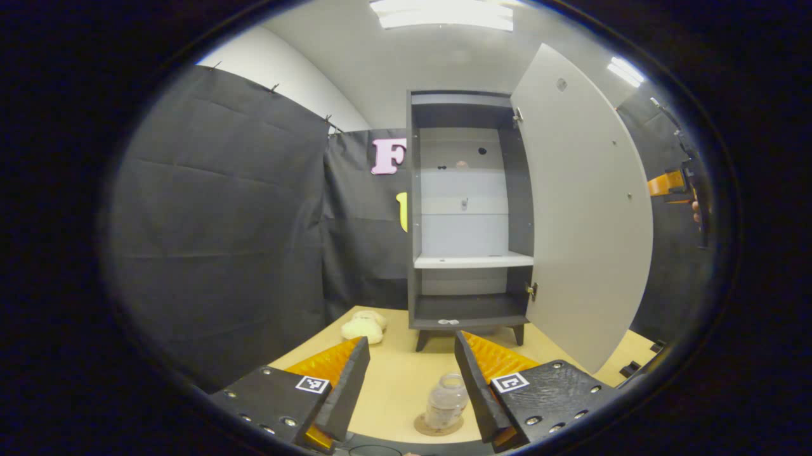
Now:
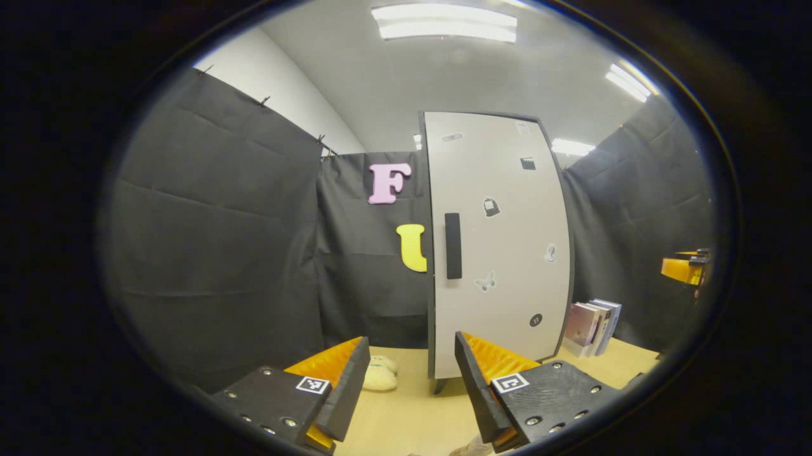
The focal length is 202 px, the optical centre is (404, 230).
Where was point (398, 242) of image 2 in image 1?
[397, 208]
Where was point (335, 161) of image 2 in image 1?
[341, 138]
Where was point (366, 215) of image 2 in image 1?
[368, 184]
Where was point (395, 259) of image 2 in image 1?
[394, 224]
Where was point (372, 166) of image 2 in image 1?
[375, 141]
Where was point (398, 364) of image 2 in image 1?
[388, 321]
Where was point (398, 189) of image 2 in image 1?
[399, 161]
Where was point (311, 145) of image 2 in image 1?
[318, 124]
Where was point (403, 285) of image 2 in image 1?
[400, 247]
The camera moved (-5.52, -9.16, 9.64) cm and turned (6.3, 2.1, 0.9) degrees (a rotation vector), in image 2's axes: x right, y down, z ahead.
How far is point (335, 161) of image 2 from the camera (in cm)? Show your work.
Same point in image 1: (341, 138)
Lens distortion: too large to triangulate
Depth by eye ≈ 138.9 cm
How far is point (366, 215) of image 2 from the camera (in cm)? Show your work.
Same point in image 1: (368, 184)
Lens distortion: too large to triangulate
Depth by eye ≈ 124.8 cm
